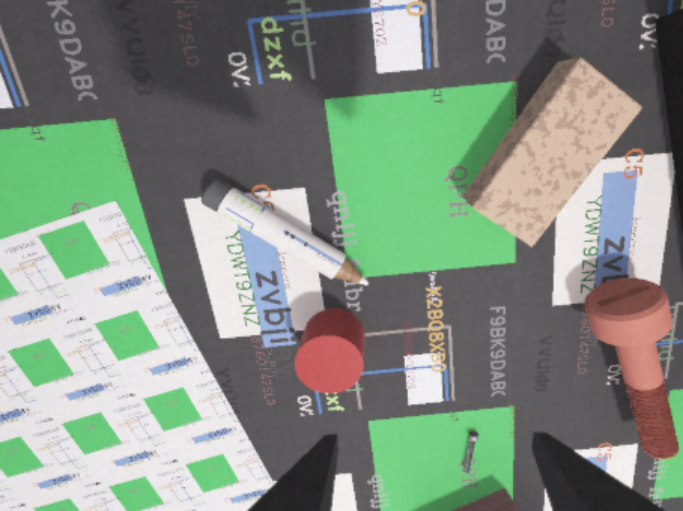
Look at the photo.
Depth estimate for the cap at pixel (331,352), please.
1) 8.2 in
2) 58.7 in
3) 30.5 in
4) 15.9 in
1
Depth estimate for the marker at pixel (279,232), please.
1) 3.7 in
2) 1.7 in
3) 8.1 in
3
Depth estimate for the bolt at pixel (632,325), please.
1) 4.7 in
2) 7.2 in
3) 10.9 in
2
